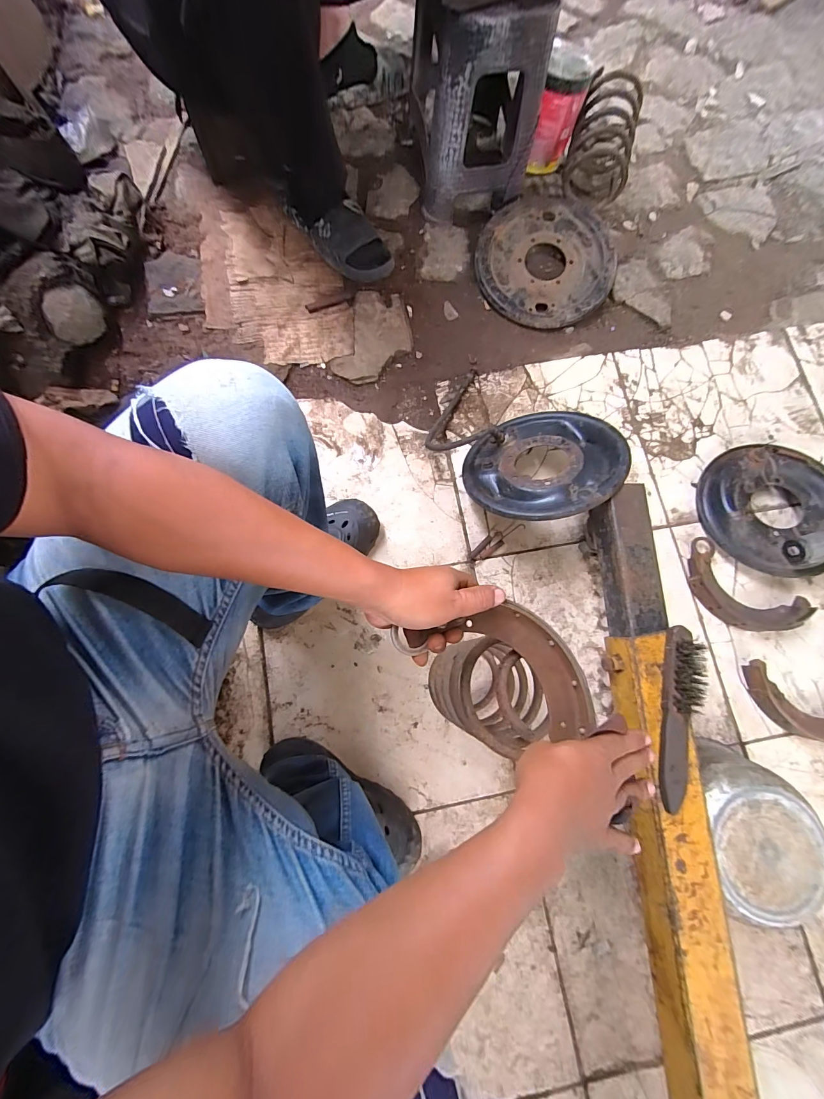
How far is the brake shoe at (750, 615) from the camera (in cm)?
71.7
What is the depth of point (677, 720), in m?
0.493
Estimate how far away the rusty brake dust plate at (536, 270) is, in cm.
85.9
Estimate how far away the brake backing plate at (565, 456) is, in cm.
67.4
